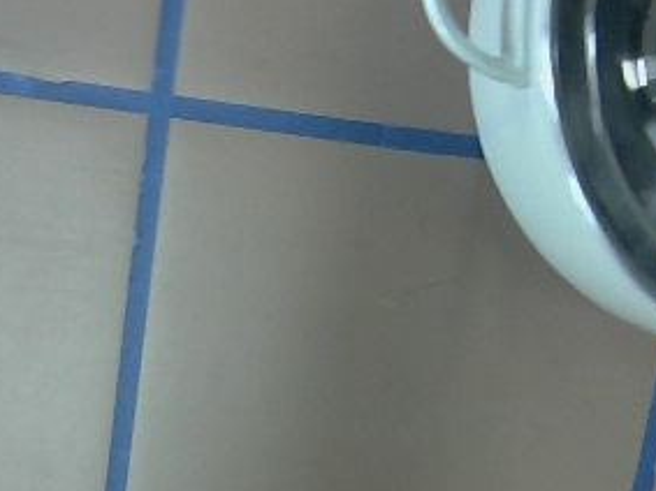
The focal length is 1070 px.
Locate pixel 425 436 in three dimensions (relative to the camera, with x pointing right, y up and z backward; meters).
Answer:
(0.044, -0.088, -0.490)

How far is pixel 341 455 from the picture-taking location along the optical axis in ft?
1.61

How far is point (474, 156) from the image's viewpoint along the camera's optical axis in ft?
1.56

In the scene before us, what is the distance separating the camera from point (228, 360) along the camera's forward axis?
48.2 cm

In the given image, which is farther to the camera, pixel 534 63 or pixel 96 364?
pixel 96 364

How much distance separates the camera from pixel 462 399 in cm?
48.8

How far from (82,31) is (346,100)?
117mm

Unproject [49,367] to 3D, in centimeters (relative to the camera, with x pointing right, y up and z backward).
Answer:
(-12.7, -5.5, -47.9)

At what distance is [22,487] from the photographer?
48.6cm

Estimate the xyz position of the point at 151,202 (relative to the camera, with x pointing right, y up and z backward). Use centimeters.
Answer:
(-7.8, 1.9, -47.2)

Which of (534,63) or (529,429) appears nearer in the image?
(534,63)

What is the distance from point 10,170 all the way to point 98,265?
57 mm

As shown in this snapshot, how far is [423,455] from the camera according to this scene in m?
0.49

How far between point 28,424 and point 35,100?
5.79 inches

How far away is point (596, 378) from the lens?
19.26 inches

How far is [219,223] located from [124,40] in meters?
0.09

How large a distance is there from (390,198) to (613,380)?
0.13 m

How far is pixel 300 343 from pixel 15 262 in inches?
5.24

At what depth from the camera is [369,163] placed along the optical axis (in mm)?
473

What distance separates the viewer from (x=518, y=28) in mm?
351
